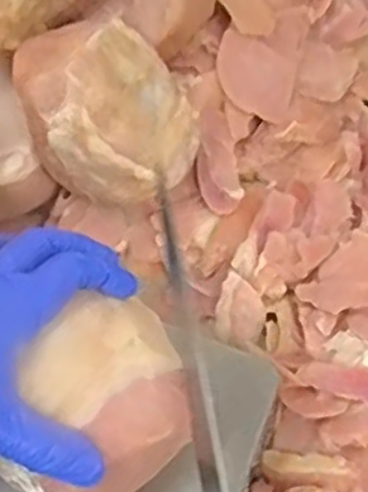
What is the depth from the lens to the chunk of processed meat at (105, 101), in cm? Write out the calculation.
Edges: (80, 21), (146, 209)
Actual size across the line of sight ~ 14.0 cm
Size in the image = sqrt((146 - 80)**2 + (209 - 21)**2) = 199 px
Focal length ~ 800 px
Depth = focal length * actual size / size in the image = 800 * 14.0 / 199 = 56.3 cm
